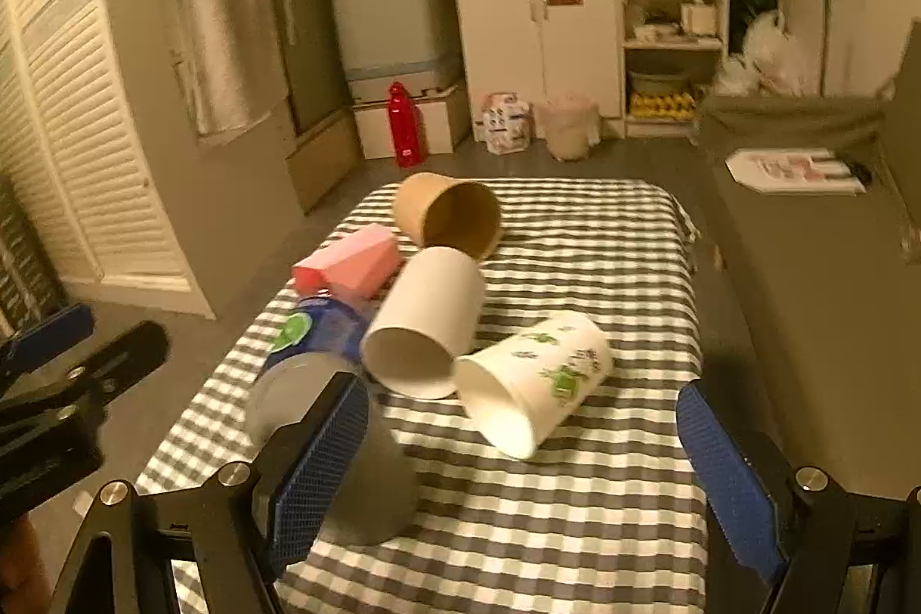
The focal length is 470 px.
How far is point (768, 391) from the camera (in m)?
0.630
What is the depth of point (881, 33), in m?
1.013
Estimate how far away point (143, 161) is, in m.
0.929
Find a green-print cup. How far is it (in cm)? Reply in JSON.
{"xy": [536, 379], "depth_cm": 24.8}
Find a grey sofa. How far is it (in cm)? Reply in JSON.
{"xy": [903, 352], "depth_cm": 51.1}
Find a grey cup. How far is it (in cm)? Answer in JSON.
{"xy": [380, 493], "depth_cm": 20.8}
